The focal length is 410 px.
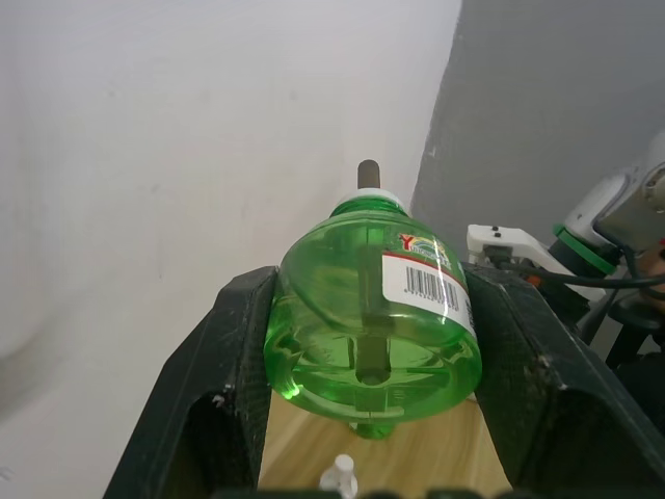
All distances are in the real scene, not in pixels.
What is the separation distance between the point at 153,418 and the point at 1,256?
13.8 cm

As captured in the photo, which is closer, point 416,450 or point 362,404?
point 362,404

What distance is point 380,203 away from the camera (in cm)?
10.8

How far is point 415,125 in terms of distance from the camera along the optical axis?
62.5 cm

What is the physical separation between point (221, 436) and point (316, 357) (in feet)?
0.073

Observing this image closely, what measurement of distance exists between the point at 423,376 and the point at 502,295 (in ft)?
0.072

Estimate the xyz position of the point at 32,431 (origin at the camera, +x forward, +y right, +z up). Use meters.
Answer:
(0.184, -0.137, -0.083)

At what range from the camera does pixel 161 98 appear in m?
0.201

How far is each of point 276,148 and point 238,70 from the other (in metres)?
0.069

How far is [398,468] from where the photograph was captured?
0.309 metres

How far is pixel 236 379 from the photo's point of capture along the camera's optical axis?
0.061 meters

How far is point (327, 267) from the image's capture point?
3.17 inches

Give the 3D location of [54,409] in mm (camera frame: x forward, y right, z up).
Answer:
(191, -132, -76)

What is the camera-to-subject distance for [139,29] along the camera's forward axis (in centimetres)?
18.0

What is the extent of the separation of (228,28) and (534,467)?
0.803ft

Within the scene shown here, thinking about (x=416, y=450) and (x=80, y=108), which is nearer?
(x=80, y=108)

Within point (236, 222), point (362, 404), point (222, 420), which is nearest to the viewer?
point (222, 420)

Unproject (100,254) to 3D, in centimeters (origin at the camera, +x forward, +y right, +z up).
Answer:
(19.2, -11.0, -0.3)

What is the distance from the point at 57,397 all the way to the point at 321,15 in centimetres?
30.2

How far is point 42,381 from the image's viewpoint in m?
0.181

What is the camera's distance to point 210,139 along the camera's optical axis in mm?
239

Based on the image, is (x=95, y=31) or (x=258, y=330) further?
(x=95, y=31)

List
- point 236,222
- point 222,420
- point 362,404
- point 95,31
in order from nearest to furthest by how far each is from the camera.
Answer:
point 222,420 < point 362,404 < point 95,31 < point 236,222
